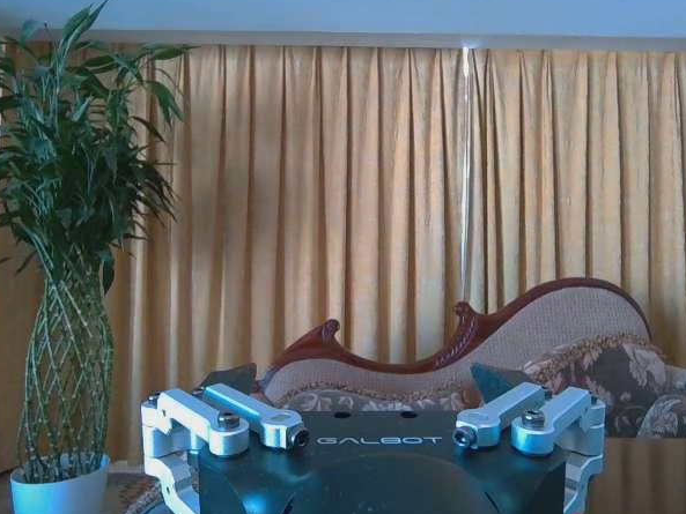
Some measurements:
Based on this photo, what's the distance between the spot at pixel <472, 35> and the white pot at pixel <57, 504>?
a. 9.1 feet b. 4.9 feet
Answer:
a
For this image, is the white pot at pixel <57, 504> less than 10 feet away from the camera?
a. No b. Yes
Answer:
b
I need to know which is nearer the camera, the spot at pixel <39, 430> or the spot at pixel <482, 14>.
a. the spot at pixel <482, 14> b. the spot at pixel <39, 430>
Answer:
b
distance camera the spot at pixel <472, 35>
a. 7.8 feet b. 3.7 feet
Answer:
a
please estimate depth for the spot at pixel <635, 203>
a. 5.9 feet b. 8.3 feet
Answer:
b
